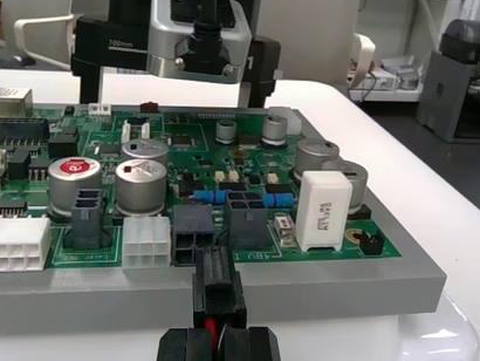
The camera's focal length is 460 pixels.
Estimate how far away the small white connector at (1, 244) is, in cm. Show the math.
Real size ≈ 1.5 cm
Edges: (1, 219), (1, 271)
Size in the image = 271 - 219 = 52 px
Distance = focal length × real size / size in the image = 460 × 1.5 / 52 = 13.3 cm
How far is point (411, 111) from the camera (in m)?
3.076
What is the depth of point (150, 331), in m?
0.137
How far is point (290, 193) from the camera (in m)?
0.177
